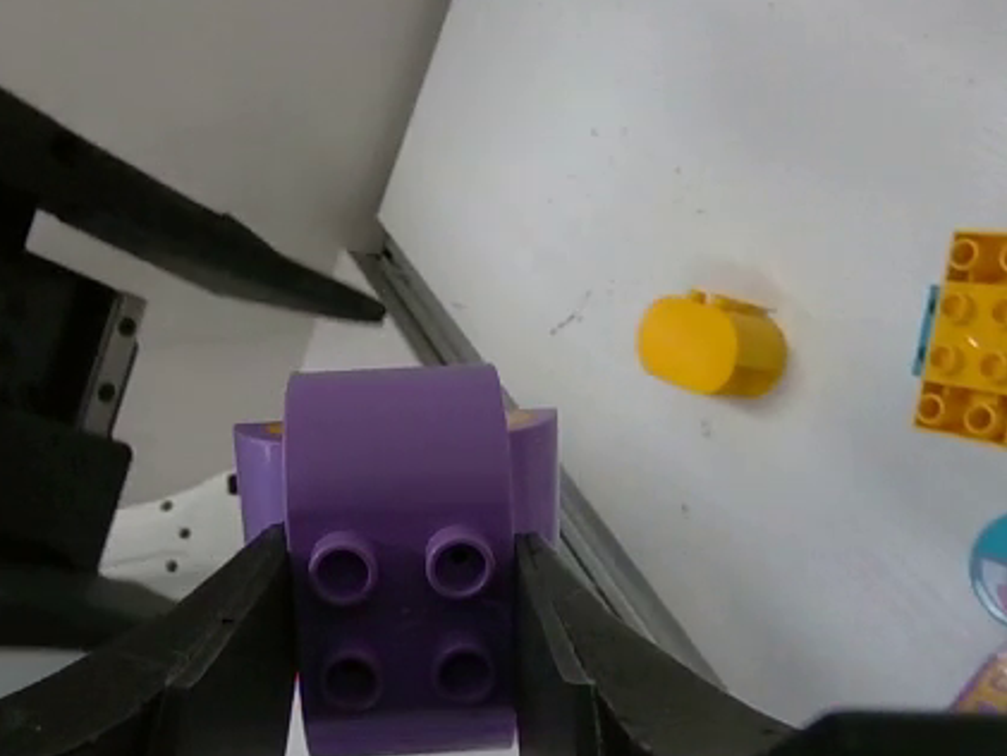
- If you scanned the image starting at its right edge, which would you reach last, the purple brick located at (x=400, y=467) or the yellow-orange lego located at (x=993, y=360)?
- The purple brick.
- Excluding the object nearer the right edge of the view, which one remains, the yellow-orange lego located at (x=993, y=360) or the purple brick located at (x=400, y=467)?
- The purple brick.
